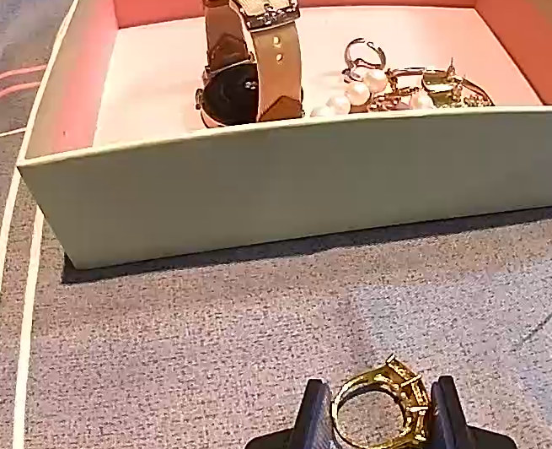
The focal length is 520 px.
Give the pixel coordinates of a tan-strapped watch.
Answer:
(250, 63)

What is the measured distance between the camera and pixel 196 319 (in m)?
0.14

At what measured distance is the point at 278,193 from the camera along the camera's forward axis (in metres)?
0.14

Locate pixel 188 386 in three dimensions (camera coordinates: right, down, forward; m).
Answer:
(-0.024, 0.042, 0.131)

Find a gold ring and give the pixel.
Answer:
[381,418]

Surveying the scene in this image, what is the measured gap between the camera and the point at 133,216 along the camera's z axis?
0.14 meters

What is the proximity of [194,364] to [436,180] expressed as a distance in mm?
87

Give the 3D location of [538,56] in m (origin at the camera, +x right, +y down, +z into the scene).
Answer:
(0.114, -0.078, 0.204)

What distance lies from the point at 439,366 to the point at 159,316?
7.9 centimetres

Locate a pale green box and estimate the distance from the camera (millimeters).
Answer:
(334,186), 145 millimeters

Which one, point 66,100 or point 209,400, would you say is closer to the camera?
point 209,400

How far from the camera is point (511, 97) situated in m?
0.21

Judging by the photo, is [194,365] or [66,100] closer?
[194,365]

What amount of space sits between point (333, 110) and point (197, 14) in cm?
10.3

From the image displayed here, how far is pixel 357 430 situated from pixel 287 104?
0.362 feet

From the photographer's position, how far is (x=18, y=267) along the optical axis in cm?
15.8

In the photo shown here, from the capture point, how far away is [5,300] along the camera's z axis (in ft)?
0.49

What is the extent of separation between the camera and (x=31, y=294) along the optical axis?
0.15 m

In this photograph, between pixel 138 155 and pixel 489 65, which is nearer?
pixel 138 155

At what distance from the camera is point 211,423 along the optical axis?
124mm
